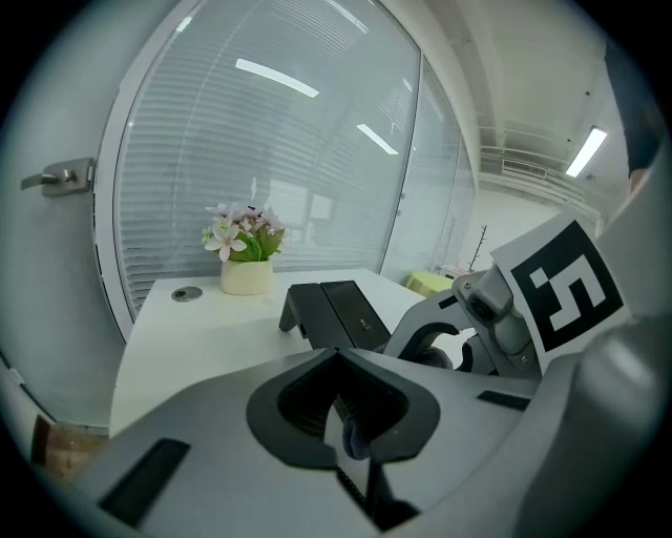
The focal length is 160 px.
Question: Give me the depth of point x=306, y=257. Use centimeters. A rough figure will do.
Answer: 57

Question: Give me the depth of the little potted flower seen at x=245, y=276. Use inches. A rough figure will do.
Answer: 12

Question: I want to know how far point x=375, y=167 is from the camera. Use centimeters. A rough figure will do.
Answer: 61

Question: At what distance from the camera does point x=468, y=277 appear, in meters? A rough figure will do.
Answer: 0.10

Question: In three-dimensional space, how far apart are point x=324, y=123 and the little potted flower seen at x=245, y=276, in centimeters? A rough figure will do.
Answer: 53

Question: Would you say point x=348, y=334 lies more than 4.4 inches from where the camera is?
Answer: yes

